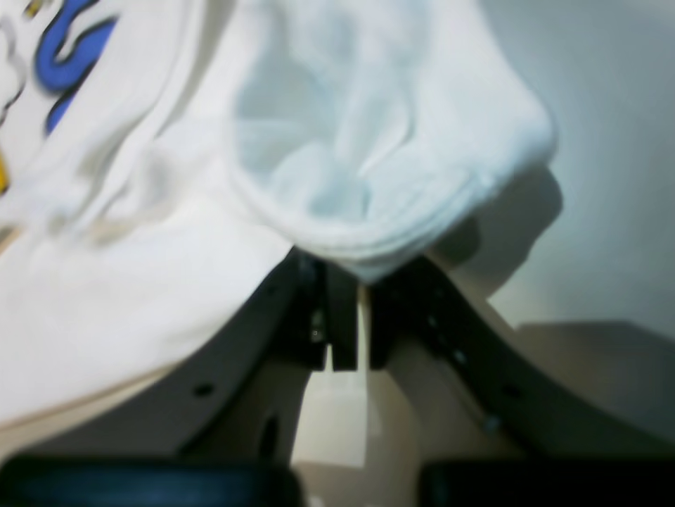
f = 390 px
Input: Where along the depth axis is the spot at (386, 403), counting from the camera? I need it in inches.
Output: Roughly 5.5 inches from the viewpoint.
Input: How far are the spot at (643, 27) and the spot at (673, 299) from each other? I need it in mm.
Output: Best guess: 84 millimetres.
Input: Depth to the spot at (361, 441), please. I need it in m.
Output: About 0.144 metres.
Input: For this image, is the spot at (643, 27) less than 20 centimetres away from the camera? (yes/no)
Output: Yes
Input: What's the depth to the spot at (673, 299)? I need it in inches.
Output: Maybe 4.1 inches.
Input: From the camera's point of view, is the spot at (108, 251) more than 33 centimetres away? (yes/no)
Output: No
